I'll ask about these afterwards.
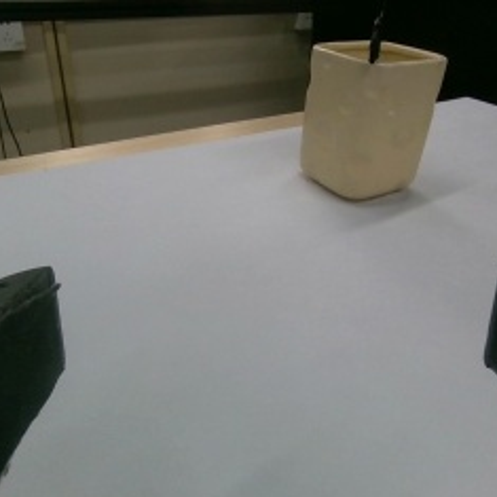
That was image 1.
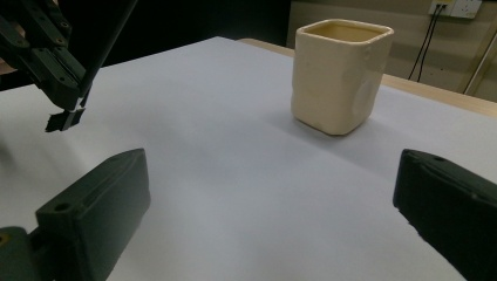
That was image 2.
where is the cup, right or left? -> right
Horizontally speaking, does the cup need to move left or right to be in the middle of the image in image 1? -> left
